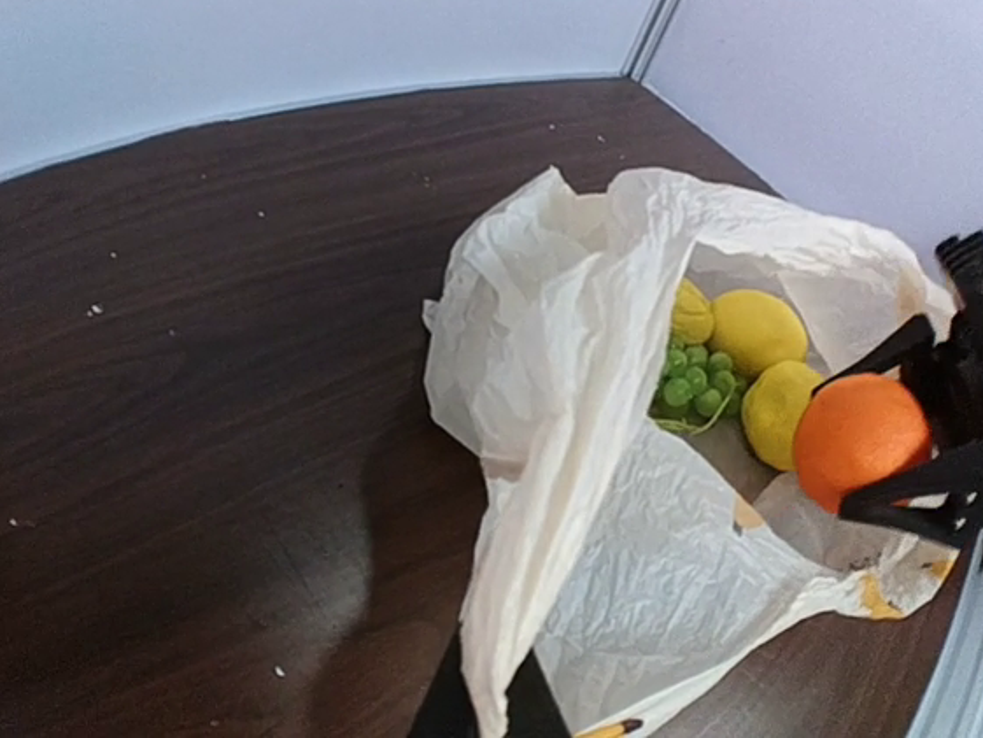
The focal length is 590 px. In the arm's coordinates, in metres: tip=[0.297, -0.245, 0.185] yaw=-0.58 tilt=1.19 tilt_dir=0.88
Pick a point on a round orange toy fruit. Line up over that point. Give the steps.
Round orange toy fruit: at (864, 432)
Going straight down, the gripper lands at: (379, 720)
Error right in the picture: about 0.192 m
Error up in the picture: about 0.102 m
Picture right, in the arm's axes = (cos(yaw), sin(yaw)) = (cos(-0.58), sin(-0.58)) = (0.836, -0.548)
Picture up, in the arm's axes = (-sin(yaw), cos(yaw)) = (0.548, 0.836)
Move = error right * picture right + error up * picture up = 0.192 * (0.836, -0.548) + 0.102 * (0.548, 0.836) = (0.216, -0.020) m
New position = tip + move = (0.297, -0.245) + (0.216, -0.020) = (0.513, -0.265) m
Length of the move = sqrt(0.216^2 + (-0.020)^2) = 0.217 m
Lined up before moving (within 0.02 m)? 0.217 >= 0.02, so no
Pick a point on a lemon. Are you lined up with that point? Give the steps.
Lemon: at (693, 321)
Going straight down, the gripper lands at: (379, 720)
Error right in the picture: about 0.180 m
Error up in the picture: about 0.248 m
Picture right, in the arm's axes = (cos(yaw), sin(yaw)) = (cos(-0.58), sin(-0.58)) = (0.836, -0.548)
Picture up, in the arm's axes = (-sin(yaw), cos(yaw)) = (0.548, 0.836)
Move = error right * picture right + error up * picture up = 0.180 * (0.836, -0.548) + 0.248 * (0.548, 0.836) = (0.286, 0.109) m
New position = tip + move = (0.297, -0.245) + (0.286, 0.109) = (0.583, -0.136) m
Length of the move = sqrt(0.286^2 + 0.109^2) = 0.306 m
Lined up (within 0.02 m)? 0.306 >= 0.02, so no
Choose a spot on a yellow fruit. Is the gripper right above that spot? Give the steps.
Yellow fruit: at (775, 404)
Going straight down, the gripper lands at: (379, 720)
Error right in the picture: about 0.233 m
Error up in the picture: about 0.188 m
Picture right, in the arm's axes = (cos(yaw), sin(yaw)) = (cos(-0.58), sin(-0.58)) = (0.836, -0.548)
Picture up, in the arm's axes = (-sin(yaw), cos(yaw)) = (0.548, 0.836)
Move = error right * picture right + error up * picture up = 0.233 * (0.836, -0.548) + 0.188 * (0.548, 0.836) = (0.298, 0.029) m
New position = tip + move = (0.297, -0.245) + (0.298, 0.029) = (0.595, -0.216) m
Length of the move = sqrt(0.298^2 + 0.029^2) = 0.299 m
Lined up (within 0.02 m)? 0.299 >= 0.02, so no
